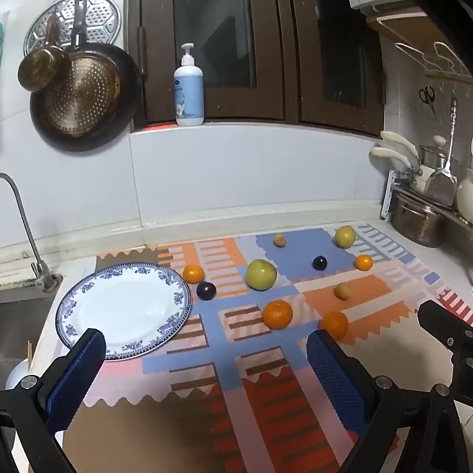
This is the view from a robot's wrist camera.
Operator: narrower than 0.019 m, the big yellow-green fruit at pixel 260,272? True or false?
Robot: false
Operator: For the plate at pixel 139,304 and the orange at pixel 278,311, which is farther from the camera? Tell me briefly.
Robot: Probably the plate.
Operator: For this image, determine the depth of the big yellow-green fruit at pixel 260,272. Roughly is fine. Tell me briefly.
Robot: Approximately 0.37 m.
